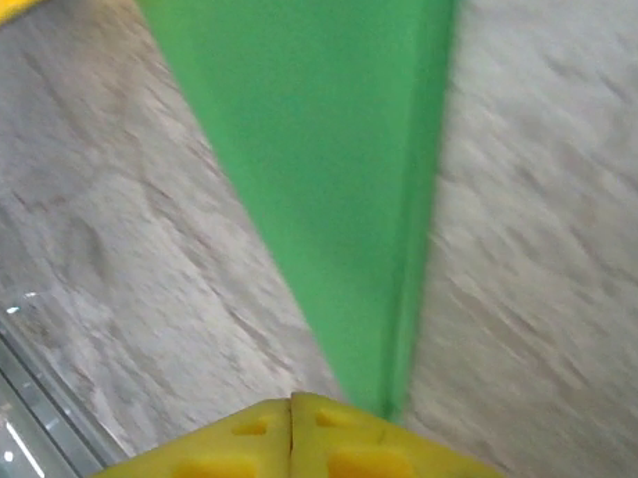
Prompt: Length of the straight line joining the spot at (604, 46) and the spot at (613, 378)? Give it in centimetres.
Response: 4 centimetres or so.

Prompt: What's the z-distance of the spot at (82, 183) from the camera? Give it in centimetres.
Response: I'd say 17 centimetres.

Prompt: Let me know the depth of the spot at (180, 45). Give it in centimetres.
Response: 12 centimetres from the camera.

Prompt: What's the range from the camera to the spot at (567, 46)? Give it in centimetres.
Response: Estimated at 7 centimetres.

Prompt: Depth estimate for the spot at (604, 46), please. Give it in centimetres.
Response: The depth is 7 centimetres.

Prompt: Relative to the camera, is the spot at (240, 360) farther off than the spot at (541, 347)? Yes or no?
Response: yes

